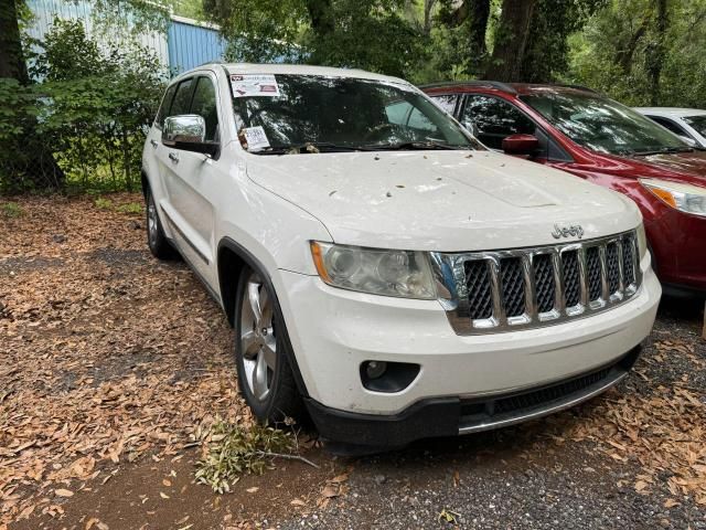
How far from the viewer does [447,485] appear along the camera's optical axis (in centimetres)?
231

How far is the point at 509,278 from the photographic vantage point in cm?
214

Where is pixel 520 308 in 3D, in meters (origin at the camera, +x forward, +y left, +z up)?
(2.15, -0.65, -0.17)

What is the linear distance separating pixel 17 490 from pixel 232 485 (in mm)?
901

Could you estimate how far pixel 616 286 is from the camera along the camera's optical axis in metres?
2.50

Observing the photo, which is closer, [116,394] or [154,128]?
[116,394]

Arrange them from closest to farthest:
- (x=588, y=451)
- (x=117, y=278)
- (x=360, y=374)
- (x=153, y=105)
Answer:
(x=360, y=374), (x=588, y=451), (x=117, y=278), (x=153, y=105)

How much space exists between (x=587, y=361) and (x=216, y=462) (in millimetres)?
1629

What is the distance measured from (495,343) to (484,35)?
38.5 ft

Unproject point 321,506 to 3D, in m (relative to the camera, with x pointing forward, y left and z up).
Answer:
(2.19, 0.12, -0.95)

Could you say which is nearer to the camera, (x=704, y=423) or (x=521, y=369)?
(x=521, y=369)

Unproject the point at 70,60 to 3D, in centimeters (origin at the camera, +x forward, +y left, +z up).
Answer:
(886, 452, 327)

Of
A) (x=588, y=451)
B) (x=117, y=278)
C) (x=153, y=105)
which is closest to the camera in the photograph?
(x=588, y=451)

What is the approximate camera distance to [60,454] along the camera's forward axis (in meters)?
2.55

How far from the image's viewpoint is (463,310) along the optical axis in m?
2.04

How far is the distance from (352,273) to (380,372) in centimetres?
38

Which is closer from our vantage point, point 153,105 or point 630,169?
point 630,169

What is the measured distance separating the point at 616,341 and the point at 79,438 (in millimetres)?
2504

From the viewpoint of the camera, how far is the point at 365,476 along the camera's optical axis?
2.35 m

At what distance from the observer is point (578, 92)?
543 centimetres

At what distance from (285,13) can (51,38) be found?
13.9ft

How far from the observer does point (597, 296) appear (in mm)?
2395

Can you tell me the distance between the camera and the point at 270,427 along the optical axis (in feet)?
8.25
